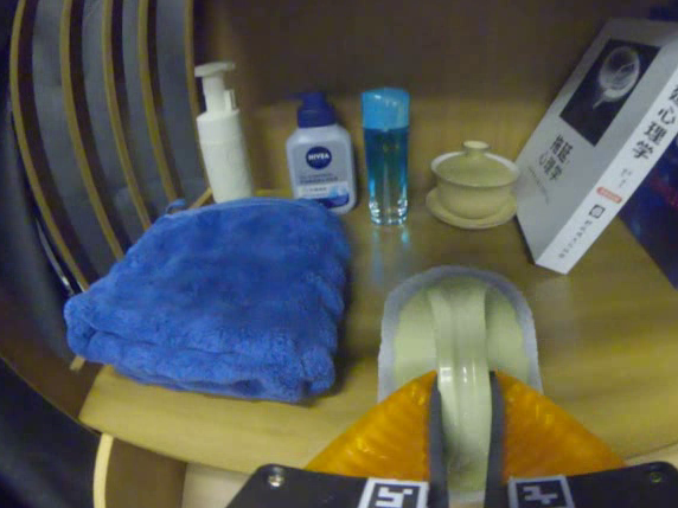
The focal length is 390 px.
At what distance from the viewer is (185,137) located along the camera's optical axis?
0.360 metres

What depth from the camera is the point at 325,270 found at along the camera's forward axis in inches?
9.73

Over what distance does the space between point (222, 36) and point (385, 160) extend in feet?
0.817

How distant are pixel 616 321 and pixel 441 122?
0.282 meters

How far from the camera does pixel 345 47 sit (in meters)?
0.338

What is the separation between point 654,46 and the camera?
170mm

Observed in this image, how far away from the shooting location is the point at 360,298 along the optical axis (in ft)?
0.943

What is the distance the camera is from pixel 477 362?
12.5 cm

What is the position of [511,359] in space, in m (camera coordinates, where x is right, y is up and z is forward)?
(0.067, -0.051, 0.142)

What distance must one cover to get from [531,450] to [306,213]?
0.238m

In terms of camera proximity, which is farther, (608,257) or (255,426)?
(608,257)

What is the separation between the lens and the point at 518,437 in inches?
3.46

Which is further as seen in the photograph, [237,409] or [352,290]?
[352,290]

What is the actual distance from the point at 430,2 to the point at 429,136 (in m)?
0.164

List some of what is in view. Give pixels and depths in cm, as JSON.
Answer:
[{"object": "fluffy cloth towel", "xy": [217, 298], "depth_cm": 21.6}, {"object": "worktop", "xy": [650, 358], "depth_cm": 18.5}, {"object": "glossy ceramic mug", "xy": [460, 336], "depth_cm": 13.3}]

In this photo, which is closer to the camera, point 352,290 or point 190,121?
point 352,290

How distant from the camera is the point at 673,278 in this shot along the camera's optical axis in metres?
0.229

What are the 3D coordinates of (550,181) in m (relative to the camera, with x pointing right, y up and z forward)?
(0.173, 0.070, 0.283)
